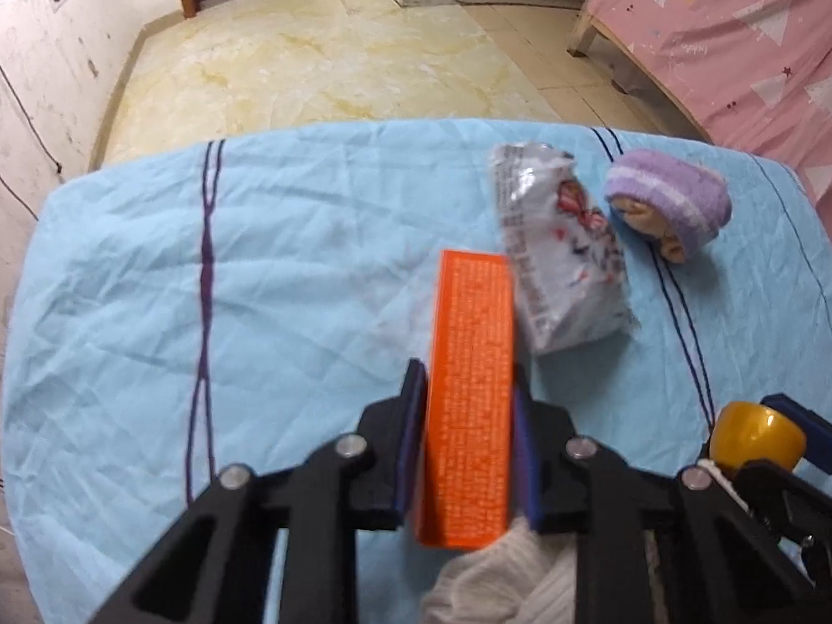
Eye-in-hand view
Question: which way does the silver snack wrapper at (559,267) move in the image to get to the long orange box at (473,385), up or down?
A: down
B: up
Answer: A

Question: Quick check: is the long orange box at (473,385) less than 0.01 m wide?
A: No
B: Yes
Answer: A

